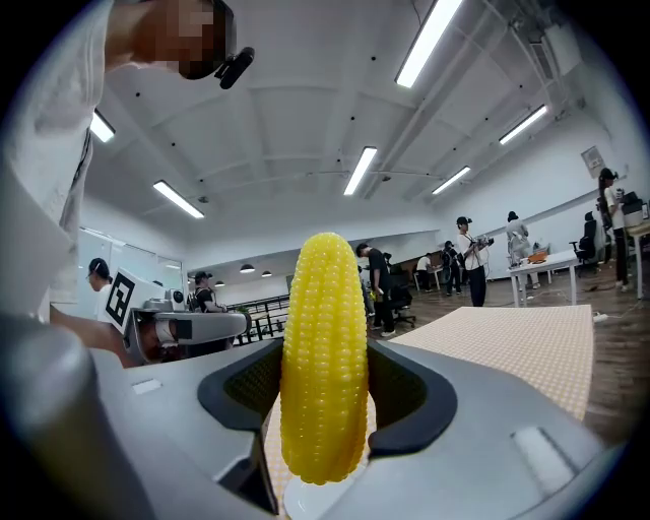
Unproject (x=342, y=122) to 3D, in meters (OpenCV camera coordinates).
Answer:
(0.296, -2.331, 2.008)

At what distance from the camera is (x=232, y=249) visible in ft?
11.49

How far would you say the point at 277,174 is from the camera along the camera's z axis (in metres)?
3.03

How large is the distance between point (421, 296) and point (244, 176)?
589.4 centimetres

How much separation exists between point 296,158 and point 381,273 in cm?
275.5

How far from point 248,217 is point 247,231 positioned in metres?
0.36

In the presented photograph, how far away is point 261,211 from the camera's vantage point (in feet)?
12.26

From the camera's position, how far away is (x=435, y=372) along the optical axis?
47 millimetres

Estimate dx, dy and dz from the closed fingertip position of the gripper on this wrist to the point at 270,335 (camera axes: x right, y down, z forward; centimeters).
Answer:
(-127.5, 167.1, 321.7)

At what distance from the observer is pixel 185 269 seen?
311.6 centimetres

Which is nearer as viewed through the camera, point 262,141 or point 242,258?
point 262,141

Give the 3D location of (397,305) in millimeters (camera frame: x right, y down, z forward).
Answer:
(1348, 786, 2637)

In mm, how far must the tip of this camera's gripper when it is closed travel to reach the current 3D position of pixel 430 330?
869

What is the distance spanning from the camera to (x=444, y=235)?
4.46 m

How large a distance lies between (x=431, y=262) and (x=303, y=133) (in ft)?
18.16

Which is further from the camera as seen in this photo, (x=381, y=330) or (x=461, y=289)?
(x=461, y=289)

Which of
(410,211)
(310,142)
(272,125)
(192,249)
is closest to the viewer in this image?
(272,125)

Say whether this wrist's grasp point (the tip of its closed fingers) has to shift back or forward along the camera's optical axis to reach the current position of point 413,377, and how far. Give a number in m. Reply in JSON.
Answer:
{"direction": "back", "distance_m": 0.056}

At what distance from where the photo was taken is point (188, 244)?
3.26 meters

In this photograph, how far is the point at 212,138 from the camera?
5.674ft

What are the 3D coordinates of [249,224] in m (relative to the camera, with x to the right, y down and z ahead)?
(-1.940, -0.975, 3.649)

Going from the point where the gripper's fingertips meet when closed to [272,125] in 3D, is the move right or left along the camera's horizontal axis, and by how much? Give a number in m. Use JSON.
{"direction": "left", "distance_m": 0.828}

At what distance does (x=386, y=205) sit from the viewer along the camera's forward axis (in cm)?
432.9

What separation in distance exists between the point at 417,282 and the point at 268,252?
5245 mm

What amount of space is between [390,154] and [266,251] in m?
3.56

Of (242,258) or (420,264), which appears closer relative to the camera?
(242,258)

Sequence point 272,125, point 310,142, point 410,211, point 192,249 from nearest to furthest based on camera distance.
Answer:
point 272,125
point 310,142
point 192,249
point 410,211
